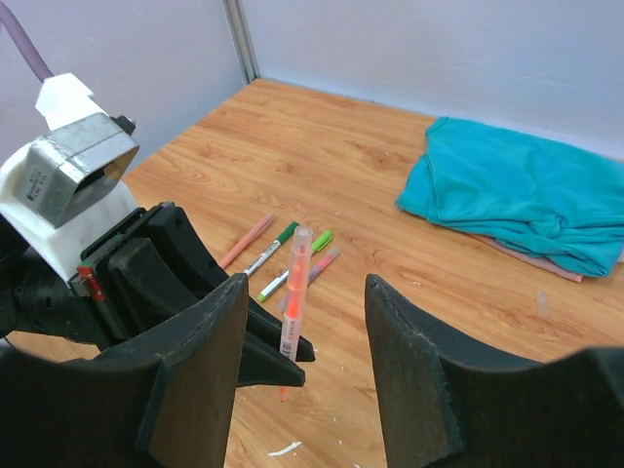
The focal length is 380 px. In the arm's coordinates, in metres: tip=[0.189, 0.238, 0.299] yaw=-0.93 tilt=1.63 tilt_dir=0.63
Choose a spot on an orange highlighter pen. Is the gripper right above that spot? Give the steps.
Orange highlighter pen: pixel (302, 267)
Going straight down, the gripper lands at: (343, 460)
Error right in the picture ≈ 0.000 m
Error up in the picture ≈ 0.026 m
Picture right, in the arm's axes = (cos(yaw), sin(yaw)) = (cos(-0.93), sin(-0.93)) = (0.598, -0.802)
Picture up, in the arm's axes = (-sin(yaw), cos(yaw)) = (0.802, 0.598)
Move = error right × picture right + error up × picture up = 0.000 × (0.598, -0.802) + 0.026 × (0.802, 0.598) = (0.021, 0.016) m
Target = tip + move = (0.189, 0.238) + (0.021, 0.016) = (0.210, 0.254) m
Distance to move = √(0.021² + 0.016²) = 0.026 m
Lined up (within 0.02 m)? 0.026 ≥ 0.02, so no
